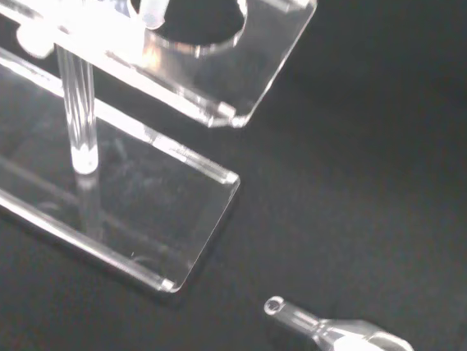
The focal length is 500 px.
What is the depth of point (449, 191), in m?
0.416
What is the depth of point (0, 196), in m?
0.323
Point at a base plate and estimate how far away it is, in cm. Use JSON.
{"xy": [146, 214], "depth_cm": 34.0}
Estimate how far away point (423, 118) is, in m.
0.448
